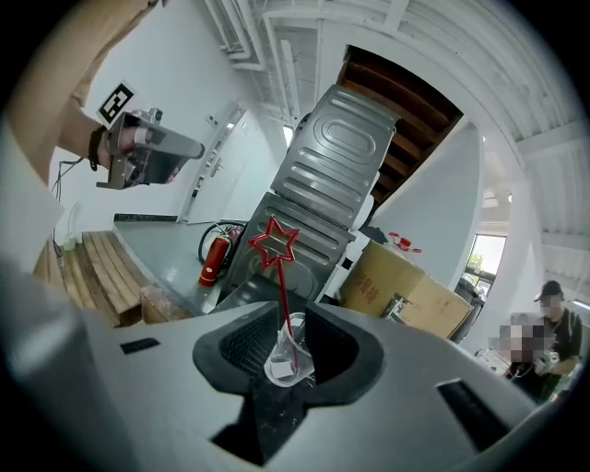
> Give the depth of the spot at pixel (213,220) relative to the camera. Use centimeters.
approx. 257.8 cm
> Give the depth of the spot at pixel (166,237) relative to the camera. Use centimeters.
approx. 129.1 cm
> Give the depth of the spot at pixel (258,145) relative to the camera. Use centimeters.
approx. 266.9 cm
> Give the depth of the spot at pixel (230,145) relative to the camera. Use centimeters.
approx. 189.2 cm
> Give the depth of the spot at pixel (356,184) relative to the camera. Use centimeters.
approx. 66.3 cm
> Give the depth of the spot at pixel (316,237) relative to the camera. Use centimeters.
approx. 70.1 cm
